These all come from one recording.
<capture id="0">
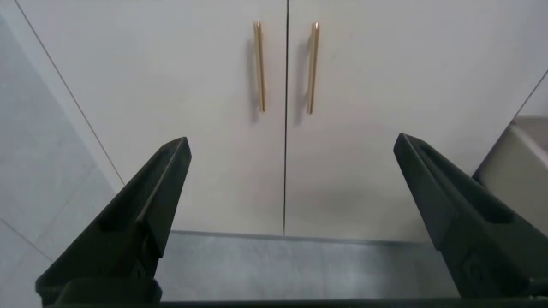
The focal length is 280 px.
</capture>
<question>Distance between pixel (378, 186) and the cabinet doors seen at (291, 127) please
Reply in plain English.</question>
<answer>Straight-line distance, pixel (378, 186) to the cabinet doors seen at (291, 127): 9.9 inches.</answer>
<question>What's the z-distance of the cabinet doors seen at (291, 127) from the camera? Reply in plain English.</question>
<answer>The camera sees the cabinet doors seen at (291, 127) at a depth of 20.0 inches.</answer>
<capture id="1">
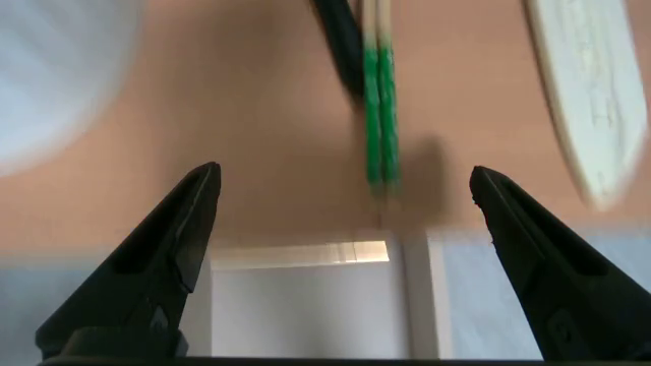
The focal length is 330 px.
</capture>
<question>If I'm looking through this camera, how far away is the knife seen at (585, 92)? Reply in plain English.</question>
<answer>The distance from the camera to the knife seen at (585, 92) is 6.8 inches.</answer>
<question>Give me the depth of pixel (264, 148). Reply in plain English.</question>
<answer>Pixel (264, 148) has a depth from the camera of 6.5 inches.</answer>
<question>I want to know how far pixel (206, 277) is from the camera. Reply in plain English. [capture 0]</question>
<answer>The depth at pixel (206, 277) is 31.4 inches.</answer>
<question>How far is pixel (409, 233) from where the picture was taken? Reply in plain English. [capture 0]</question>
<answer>The camera is separated from pixel (409, 233) by 29.4 inches.</answer>
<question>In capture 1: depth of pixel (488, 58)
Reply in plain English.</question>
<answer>The depth of pixel (488, 58) is 7.1 inches.</answer>
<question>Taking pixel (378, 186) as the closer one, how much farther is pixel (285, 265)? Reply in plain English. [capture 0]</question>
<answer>The front-to-back separation from pixel (378, 186) back to pixel (285, 265) is 8.1 inches.</answer>
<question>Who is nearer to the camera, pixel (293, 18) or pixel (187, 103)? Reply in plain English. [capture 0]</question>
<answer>Checking pixel (293, 18) against pixel (187, 103), the one with less depth is pixel (293, 18).</answer>
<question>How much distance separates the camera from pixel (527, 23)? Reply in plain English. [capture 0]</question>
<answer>Looking through the camera, pixel (527, 23) is about 14.7 inches away.</answer>
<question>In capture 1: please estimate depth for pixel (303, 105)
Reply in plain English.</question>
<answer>The camera is separated from pixel (303, 105) by 6.7 inches.</answer>
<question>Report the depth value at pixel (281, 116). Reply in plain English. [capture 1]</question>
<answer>Along the camera's viewing axis, pixel (281, 116) is 6.7 inches out.</answer>
